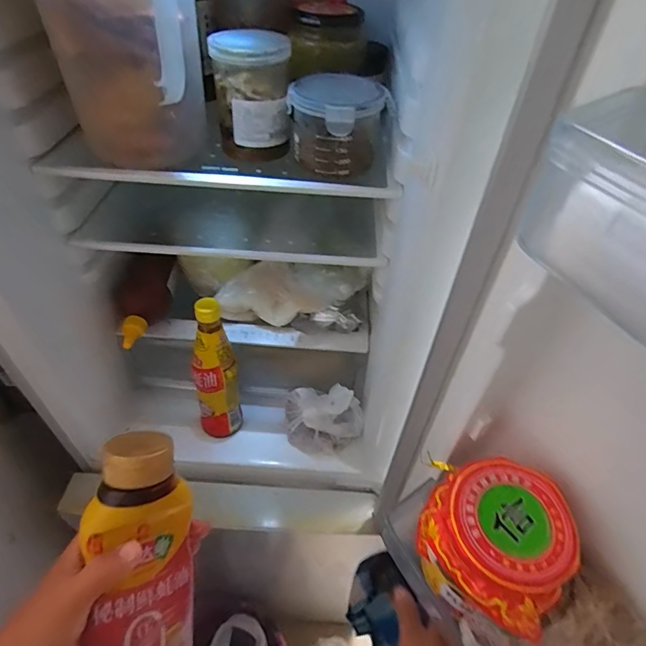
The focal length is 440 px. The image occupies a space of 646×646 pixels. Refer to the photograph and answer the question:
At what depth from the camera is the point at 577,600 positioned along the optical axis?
0.293m

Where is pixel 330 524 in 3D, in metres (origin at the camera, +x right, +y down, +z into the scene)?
(0.012, 0.323, 0.696)

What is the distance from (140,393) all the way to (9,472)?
0.803 ft

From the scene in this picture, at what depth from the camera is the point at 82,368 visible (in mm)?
695

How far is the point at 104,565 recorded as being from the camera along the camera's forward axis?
31.7cm

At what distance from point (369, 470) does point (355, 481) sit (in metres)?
0.030

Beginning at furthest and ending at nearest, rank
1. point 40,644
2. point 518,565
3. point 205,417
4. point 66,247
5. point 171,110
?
point 205,417
point 66,247
point 171,110
point 40,644
point 518,565

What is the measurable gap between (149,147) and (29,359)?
0.376m

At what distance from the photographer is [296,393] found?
74.1 cm

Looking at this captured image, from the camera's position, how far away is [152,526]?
0.341 metres

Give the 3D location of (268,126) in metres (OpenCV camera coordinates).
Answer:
(-0.061, -0.219, 0.487)

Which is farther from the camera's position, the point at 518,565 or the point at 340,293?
the point at 340,293

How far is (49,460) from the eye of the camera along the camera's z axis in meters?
0.763

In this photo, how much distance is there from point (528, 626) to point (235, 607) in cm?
89.4

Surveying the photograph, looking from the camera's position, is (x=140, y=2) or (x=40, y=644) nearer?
(x=40, y=644)

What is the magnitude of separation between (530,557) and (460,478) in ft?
0.197

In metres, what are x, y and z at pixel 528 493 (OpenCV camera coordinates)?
(0.142, 0.117, 0.300)

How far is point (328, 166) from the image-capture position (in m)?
0.478

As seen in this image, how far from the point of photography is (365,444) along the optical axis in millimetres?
711

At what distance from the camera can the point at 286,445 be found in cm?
73.3

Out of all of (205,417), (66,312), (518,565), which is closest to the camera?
(518,565)

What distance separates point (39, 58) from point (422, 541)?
593 mm

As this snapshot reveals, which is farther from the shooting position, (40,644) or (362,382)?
(362,382)
